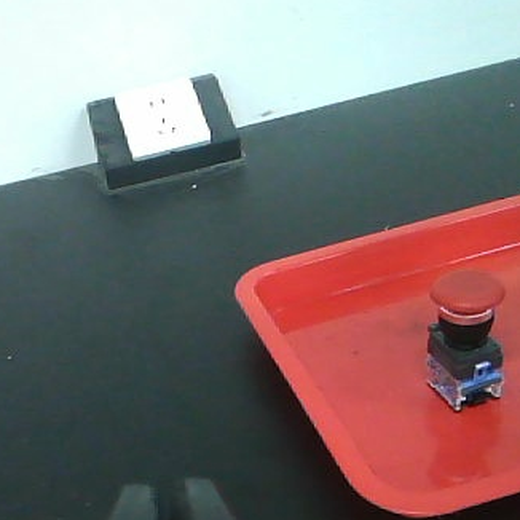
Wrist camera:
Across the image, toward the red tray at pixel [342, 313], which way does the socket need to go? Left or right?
Right
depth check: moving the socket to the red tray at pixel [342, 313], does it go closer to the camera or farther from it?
Closer
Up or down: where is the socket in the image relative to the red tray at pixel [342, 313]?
Up
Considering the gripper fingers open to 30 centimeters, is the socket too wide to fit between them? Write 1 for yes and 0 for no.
0
